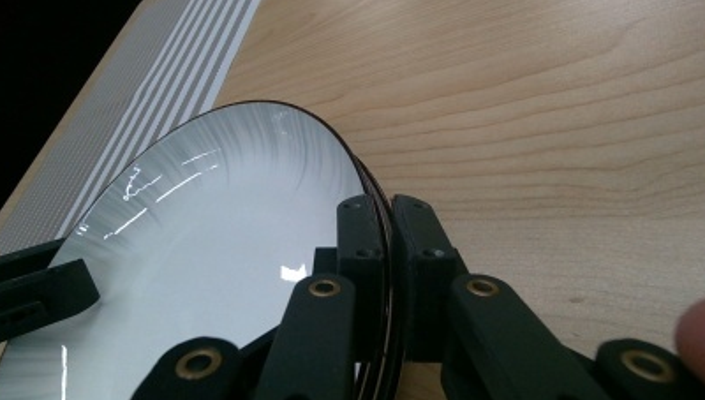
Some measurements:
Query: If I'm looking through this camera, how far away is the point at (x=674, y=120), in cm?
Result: From where the picture was taken, the point at (x=674, y=120) is about 12.5 cm away.
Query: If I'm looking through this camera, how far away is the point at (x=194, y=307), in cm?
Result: From where the picture was taken, the point at (x=194, y=307) is about 17.9 cm away.
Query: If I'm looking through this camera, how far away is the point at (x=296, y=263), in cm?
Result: From where the picture was taken, the point at (x=296, y=263) is about 16.1 cm away.
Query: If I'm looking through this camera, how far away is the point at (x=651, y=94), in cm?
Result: From where the picture was taken, the point at (x=651, y=94) is about 13.3 cm away.
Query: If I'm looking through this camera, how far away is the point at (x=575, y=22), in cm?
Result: From where the picture was taken, the point at (x=575, y=22) is about 16.4 cm away.
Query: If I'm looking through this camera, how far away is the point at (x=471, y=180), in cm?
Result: From where the picture was taken, the point at (x=471, y=180) is about 15.2 cm away.
